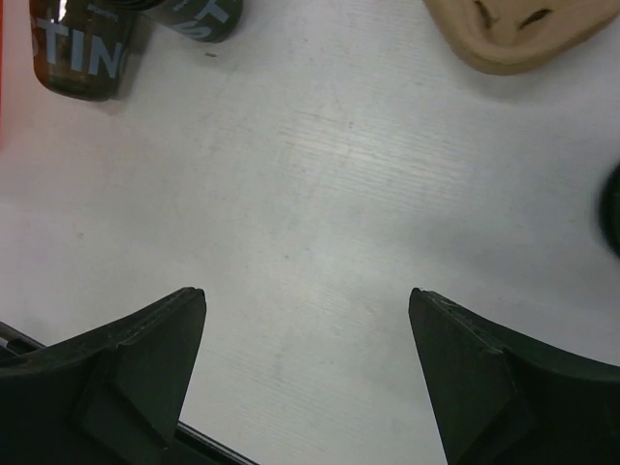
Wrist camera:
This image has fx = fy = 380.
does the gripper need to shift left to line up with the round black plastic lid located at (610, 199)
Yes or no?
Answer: no
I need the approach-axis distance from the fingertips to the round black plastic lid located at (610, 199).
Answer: about 0.084 meters
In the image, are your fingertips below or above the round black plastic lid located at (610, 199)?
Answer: below
